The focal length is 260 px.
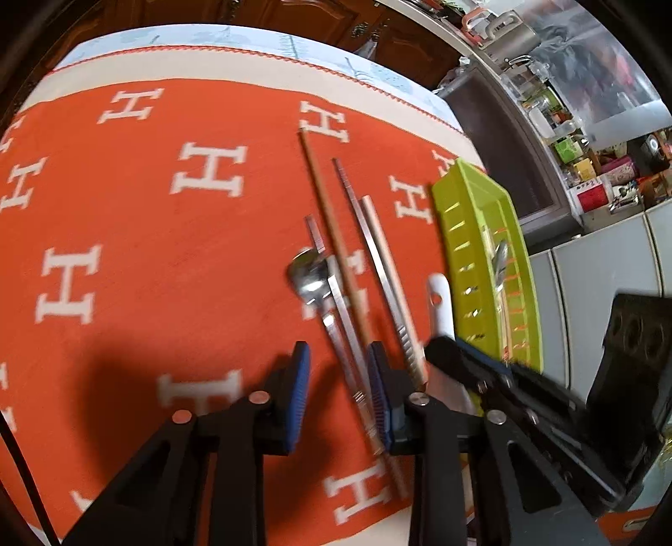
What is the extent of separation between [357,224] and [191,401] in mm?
161

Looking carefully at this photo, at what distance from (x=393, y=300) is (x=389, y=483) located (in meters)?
0.143

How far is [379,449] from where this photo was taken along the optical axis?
15.4 centimetres

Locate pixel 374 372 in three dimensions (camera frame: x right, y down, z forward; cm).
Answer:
(1.6, 3.6, 10.2)

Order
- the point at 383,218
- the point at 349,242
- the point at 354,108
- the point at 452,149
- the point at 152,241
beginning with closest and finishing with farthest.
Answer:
the point at 152,241, the point at 349,242, the point at 383,218, the point at 354,108, the point at 452,149

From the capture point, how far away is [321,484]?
0.428 feet

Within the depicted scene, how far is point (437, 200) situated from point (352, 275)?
0.143 metres

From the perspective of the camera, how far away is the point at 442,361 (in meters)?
0.125

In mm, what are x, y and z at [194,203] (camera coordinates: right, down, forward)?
(-86, -50, 136)

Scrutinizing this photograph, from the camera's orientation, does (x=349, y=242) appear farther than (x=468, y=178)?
No

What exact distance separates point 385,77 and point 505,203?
0.261 meters

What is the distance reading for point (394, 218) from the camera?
21.0cm

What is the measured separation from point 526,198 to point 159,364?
2.704 ft

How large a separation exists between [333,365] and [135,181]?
0.573 feet

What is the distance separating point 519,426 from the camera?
0.245 ft

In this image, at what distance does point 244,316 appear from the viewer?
5.42 inches

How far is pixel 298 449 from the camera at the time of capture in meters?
0.132

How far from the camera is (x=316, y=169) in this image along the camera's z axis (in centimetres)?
18.3

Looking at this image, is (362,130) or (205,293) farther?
(362,130)

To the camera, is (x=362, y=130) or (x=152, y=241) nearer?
(x=152, y=241)

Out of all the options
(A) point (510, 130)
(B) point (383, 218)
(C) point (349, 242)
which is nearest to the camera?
(C) point (349, 242)

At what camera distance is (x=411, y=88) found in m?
0.334

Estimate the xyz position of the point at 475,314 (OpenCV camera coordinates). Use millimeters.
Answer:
(121, 25, 198)
